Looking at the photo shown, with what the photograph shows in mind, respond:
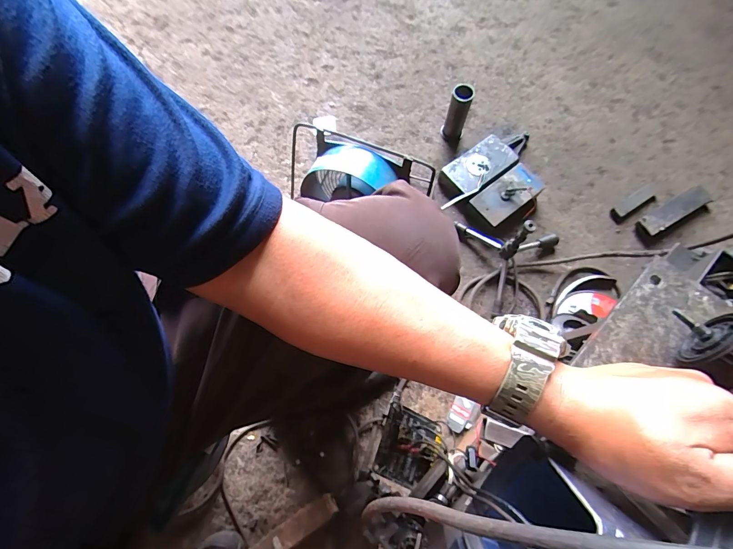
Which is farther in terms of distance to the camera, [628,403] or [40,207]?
[628,403]

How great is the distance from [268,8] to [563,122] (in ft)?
2.813

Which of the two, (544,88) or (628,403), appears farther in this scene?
(544,88)

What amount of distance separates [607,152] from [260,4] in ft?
3.302

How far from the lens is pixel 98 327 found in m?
0.207

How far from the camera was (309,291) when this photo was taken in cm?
23.5

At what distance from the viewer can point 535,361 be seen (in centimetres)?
22.6

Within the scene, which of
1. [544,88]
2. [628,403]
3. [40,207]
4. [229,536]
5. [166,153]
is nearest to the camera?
[40,207]

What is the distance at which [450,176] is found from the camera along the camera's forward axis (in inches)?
31.71

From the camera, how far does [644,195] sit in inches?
32.01

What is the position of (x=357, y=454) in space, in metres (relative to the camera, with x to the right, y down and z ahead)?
(-0.017, 0.341, 0.672)

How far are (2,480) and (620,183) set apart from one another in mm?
1068

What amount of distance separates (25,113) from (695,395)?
0.352 m

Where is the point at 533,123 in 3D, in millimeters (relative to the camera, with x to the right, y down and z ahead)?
(409, -370, 869)

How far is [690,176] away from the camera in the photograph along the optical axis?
0.823 m

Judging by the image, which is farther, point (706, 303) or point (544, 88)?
point (544, 88)

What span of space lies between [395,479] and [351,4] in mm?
1161

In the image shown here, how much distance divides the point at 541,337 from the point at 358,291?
0.125 metres

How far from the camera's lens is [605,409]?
21.0cm

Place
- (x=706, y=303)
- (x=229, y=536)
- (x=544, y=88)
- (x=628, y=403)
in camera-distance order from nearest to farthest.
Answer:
1. (x=628, y=403)
2. (x=706, y=303)
3. (x=229, y=536)
4. (x=544, y=88)

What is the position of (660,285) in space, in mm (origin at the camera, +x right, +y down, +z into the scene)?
(372, 14, 450)

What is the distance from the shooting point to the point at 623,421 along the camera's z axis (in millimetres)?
200

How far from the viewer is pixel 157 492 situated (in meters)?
0.436
